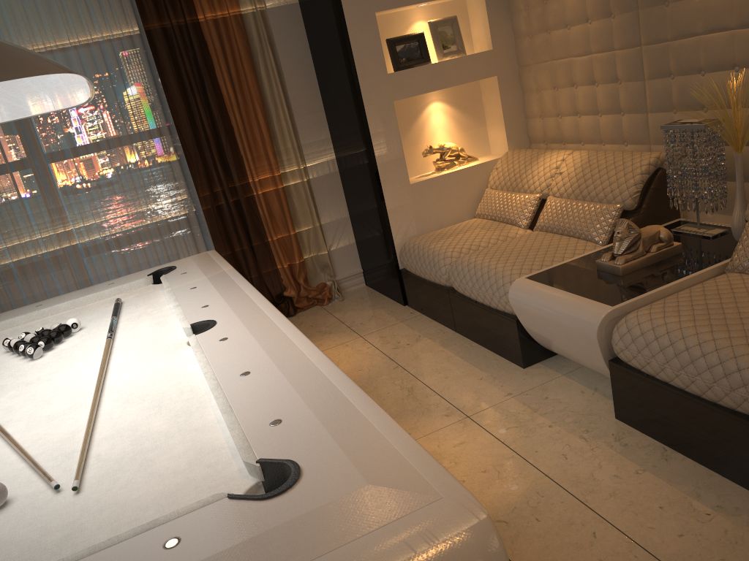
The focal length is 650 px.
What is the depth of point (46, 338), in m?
2.492
